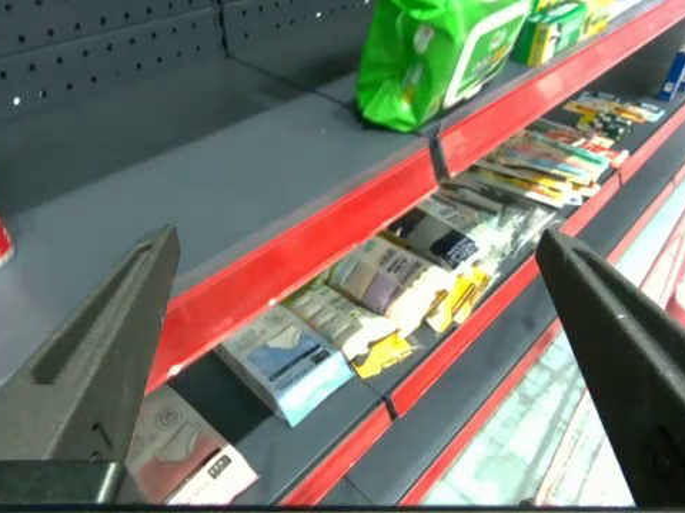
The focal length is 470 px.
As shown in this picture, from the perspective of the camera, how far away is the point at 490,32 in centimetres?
38.9

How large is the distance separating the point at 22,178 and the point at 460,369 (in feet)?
3.386

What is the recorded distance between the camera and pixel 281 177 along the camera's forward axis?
0.361 metres

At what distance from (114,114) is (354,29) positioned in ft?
1.164

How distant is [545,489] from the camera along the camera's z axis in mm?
1070

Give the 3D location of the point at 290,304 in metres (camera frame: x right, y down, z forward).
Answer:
(-0.092, 0.082, 0.802)

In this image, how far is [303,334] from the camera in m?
0.731

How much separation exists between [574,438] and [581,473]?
0.282ft

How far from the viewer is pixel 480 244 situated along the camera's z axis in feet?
2.622

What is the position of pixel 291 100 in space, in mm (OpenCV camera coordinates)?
(-53, -158, 476)

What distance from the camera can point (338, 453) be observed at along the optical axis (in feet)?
2.142

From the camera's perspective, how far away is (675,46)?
1.616 meters

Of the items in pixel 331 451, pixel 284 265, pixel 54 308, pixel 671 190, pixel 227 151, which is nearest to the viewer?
pixel 54 308

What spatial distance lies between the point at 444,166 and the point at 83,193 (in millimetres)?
298

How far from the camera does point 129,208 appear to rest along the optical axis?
334 millimetres

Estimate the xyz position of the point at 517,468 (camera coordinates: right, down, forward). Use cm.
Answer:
(41.9, 51.2, 113.9)

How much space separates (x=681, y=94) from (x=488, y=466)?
1248 mm

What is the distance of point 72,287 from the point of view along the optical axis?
0.276m

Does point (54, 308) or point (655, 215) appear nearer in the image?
point (54, 308)

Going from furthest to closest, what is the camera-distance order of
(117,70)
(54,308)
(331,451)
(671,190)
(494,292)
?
(671,190) > (494,292) > (331,451) > (117,70) > (54,308)

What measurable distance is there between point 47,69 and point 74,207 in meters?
0.211

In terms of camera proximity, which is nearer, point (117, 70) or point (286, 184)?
point (286, 184)

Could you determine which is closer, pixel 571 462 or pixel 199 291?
pixel 199 291
